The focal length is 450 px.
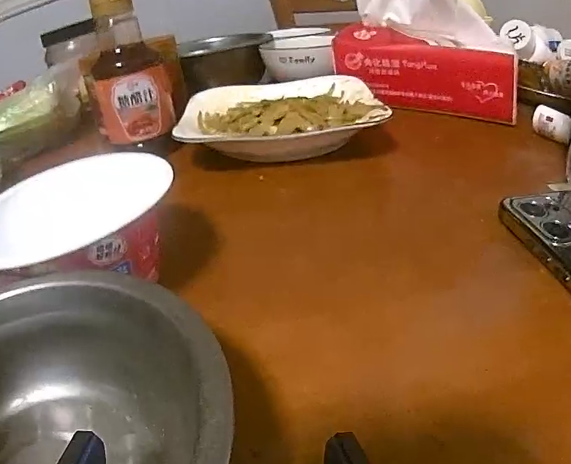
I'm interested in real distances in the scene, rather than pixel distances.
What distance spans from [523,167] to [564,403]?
0.728 feet

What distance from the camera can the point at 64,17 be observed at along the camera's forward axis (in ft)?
3.85

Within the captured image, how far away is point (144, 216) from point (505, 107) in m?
0.35

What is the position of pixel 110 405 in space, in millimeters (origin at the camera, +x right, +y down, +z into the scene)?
(-63, 61, 145)

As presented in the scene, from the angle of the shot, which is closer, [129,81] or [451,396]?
[451,396]

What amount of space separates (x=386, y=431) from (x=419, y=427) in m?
0.01

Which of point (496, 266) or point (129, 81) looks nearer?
point (496, 266)

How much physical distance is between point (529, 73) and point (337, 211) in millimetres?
350

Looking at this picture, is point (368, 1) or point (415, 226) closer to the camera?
point (415, 226)

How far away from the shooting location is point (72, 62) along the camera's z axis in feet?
1.44

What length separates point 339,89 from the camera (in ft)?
1.35

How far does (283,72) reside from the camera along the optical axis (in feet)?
1.60

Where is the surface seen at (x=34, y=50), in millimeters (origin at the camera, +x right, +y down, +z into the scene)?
(-748, -615, 1193)

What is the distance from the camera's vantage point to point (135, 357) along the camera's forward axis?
141 millimetres

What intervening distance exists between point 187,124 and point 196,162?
0.03 meters

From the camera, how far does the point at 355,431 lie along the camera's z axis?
139 millimetres

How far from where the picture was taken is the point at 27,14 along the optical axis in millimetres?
1128

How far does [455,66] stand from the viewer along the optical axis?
37.6 centimetres

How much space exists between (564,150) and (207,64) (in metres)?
0.38

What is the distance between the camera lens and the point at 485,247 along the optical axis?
0.742 ft

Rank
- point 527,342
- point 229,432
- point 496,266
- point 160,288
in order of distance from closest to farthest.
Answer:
point 229,432
point 160,288
point 527,342
point 496,266

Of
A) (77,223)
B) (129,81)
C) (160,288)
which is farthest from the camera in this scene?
(129,81)

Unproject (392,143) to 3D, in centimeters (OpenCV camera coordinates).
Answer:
(8.7, -7.4, 35.7)
